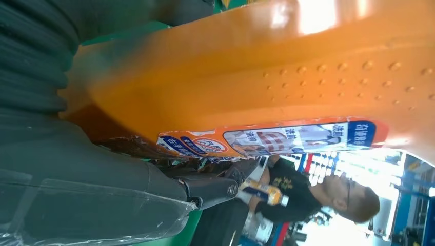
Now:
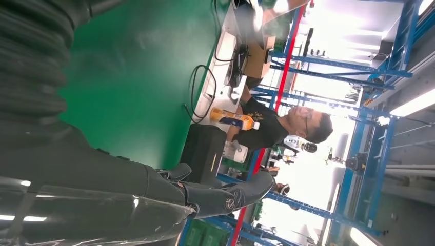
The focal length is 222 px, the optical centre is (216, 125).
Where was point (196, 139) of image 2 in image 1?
[213, 214]
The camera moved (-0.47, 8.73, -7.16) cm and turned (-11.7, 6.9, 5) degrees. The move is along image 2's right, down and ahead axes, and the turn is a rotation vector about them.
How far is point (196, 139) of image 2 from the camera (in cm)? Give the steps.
Same point in image 1: (213, 214)
Lens distortion: small
Without the rotation = (213, 214) rotated by (11.7, -6.9, -5) degrees = (192, 166)
Disparity in y = 166 - 139 = 27 px
Pixels from centre = 166 - 125 = 41 px
Depth = (focal length × move down - pixels from centre × move ahead) / disparity = (222 × 8.73 - 41 × (-7.16)) / 27 = (1938.06 - (-293.56)) / 27 = 2231.62 / 27 = 82.7 cm
